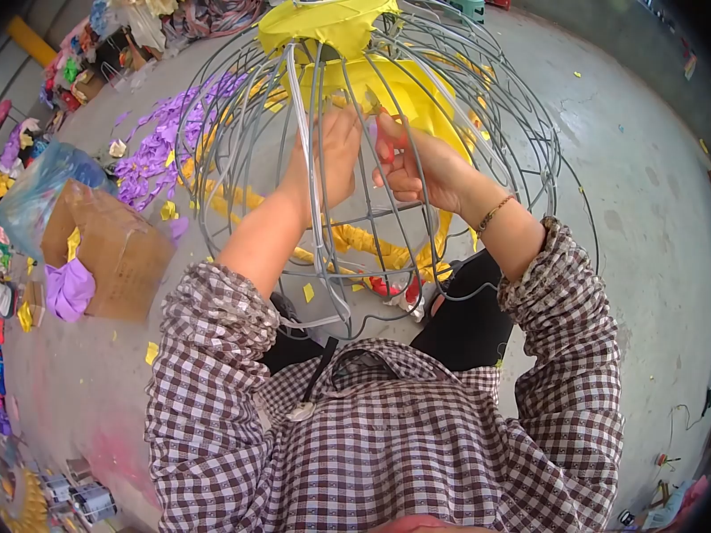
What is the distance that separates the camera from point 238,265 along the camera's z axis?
0.824 ft

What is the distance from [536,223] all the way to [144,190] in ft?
6.125

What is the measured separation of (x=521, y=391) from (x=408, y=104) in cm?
42.3

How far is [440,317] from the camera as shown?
1545 mm

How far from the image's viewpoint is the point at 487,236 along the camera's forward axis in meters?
0.274

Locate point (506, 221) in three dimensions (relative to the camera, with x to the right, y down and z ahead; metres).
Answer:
(0.157, -0.047, 0.250)

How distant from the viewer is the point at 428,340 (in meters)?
1.555

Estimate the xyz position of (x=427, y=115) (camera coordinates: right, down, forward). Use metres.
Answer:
(0.107, -0.222, 0.350)

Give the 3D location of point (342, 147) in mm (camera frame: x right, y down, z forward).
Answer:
(-14, -139, 296)

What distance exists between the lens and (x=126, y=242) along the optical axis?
2.714 feet

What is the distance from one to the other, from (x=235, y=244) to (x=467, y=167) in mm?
252

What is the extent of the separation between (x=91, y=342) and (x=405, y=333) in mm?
1620

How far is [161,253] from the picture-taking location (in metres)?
1.069

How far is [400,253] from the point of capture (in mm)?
495

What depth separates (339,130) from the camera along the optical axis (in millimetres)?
289

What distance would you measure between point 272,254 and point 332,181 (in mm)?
110

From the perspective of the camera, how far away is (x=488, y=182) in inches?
10.06
